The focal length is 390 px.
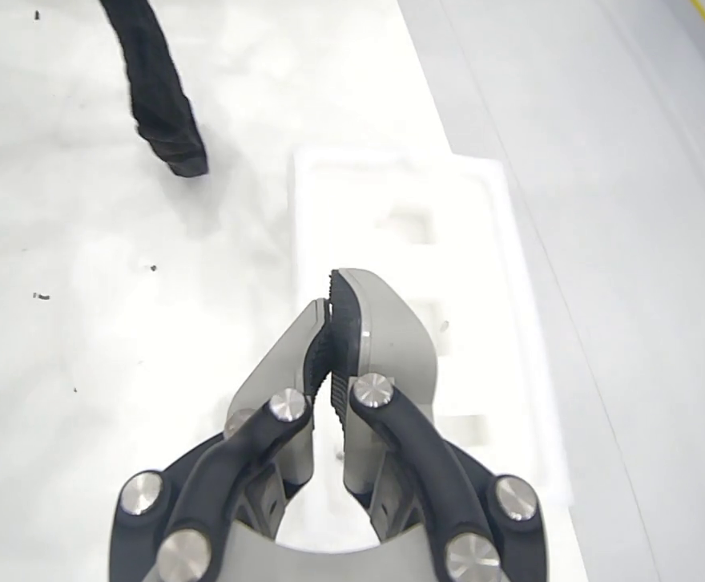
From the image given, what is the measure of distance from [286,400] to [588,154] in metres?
1.633

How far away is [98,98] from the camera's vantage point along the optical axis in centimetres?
34.0

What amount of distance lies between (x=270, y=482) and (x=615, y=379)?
50.93 inches

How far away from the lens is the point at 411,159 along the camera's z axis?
351mm

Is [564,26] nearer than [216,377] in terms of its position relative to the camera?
No

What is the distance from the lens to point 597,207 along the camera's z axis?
1300 mm

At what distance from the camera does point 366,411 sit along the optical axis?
0.083 meters

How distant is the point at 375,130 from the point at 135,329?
0.293 meters

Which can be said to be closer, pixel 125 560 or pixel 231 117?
pixel 125 560

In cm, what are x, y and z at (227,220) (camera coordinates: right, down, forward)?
(-11.2, -6.1, 33.3)

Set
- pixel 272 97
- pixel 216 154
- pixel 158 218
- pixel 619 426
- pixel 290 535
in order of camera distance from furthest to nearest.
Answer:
1. pixel 619 426
2. pixel 272 97
3. pixel 216 154
4. pixel 158 218
5. pixel 290 535

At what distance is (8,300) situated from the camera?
0.271 metres

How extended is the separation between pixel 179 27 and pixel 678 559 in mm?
1561

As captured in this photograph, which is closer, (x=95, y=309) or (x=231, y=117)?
(x=95, y=309)

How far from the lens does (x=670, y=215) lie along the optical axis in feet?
4.532

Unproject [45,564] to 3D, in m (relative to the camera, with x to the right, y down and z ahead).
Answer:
(-0.204, 0.181, 0.227)

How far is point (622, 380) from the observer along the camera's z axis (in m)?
1.099

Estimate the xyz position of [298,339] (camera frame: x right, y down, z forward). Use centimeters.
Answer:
(-1.6, 1.4, 10.6)

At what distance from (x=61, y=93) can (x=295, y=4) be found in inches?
10.55

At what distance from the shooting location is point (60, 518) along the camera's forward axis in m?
0.238

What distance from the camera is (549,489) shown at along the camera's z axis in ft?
0.940

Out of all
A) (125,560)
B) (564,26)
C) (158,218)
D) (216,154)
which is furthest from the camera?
(564,26)

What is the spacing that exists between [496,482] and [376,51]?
473 mm
